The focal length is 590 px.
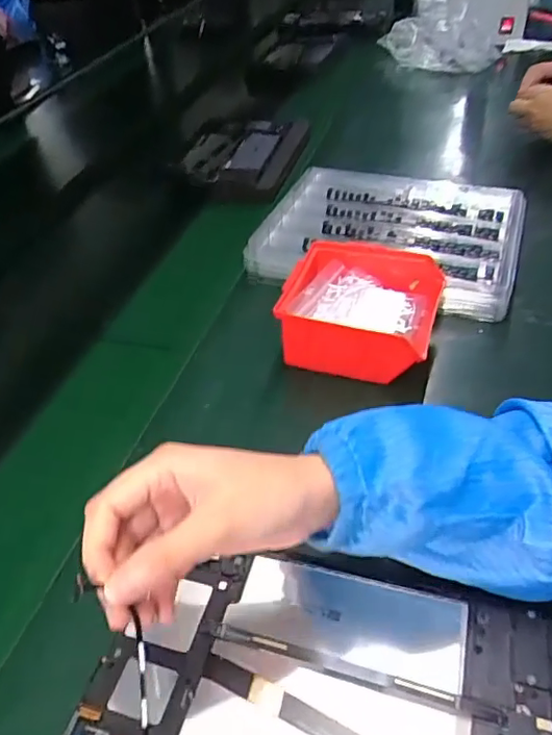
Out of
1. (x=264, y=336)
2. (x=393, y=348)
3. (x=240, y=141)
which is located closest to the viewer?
(x=393, y=348)

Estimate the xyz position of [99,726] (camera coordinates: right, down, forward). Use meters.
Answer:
(-0.095, 0.193, 0.315)

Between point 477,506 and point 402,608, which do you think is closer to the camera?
point 477,506

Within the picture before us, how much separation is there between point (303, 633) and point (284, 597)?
2.7 cm

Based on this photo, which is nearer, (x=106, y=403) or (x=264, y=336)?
(x=106, y=403)

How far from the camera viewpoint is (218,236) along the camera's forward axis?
763 millimetres

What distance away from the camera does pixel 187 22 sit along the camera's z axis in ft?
4.912

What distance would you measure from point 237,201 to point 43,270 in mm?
433

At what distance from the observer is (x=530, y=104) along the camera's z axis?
0.823 m

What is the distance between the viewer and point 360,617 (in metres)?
0.414

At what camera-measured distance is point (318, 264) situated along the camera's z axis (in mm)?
585

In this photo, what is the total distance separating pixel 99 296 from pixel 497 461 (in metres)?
0.925

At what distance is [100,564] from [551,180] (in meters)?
0.960

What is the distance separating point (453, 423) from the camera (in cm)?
34.1

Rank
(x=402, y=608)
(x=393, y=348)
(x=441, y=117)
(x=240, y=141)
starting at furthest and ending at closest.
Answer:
1. (x=441, y=117)
2. (x=240, y=141)
3. (x=393, y=348)
4. (x=402, y=608)

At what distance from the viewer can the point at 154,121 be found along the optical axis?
133.0 centimetres

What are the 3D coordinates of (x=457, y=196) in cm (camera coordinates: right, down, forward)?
(22.5, -21.2, 72.4)

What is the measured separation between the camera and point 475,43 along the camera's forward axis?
46.82 inches

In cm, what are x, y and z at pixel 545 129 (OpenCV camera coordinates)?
(37.6, -33.3, 81.9)

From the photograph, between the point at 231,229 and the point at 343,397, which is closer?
the point at 343,397

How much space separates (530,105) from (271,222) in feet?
1.442

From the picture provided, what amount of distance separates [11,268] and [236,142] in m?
0.441

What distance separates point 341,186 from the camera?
29.48 inches
